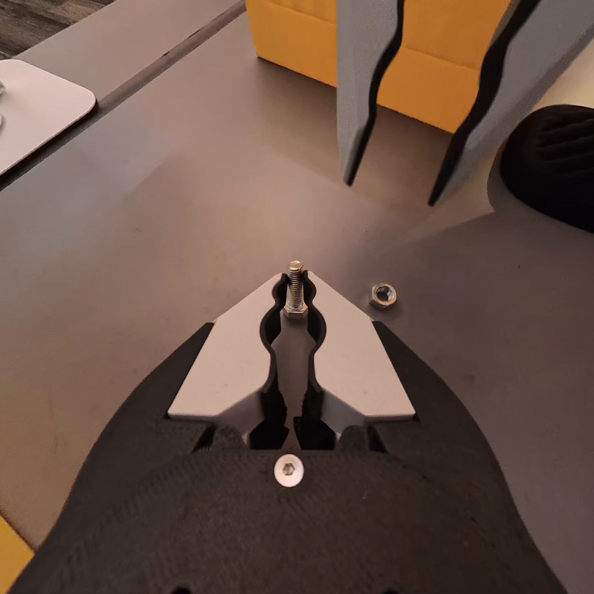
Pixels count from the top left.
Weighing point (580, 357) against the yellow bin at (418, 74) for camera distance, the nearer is point (580, 357).
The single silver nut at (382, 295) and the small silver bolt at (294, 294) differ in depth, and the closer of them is the small silver bolt.
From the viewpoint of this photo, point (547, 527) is 128 mm away.
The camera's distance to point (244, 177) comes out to 223 mm.
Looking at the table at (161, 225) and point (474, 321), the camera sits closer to point (474, 321).
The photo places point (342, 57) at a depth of 90 mm.
